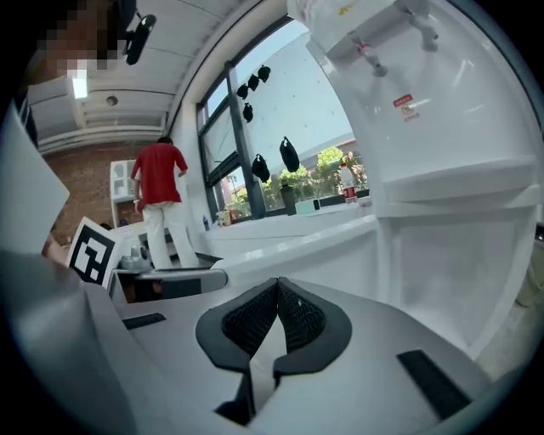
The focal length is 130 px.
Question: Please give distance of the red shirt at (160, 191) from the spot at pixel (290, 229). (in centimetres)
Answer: About 120.6 centimetres

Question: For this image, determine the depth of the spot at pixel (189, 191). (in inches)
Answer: About 60.1 inches

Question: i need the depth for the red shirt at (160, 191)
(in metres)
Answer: About 0.922 metres

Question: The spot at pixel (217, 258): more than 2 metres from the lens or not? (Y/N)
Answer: N

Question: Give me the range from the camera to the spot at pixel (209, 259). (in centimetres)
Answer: About 137.6 centimetres

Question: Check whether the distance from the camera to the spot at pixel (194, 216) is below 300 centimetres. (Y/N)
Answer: Y

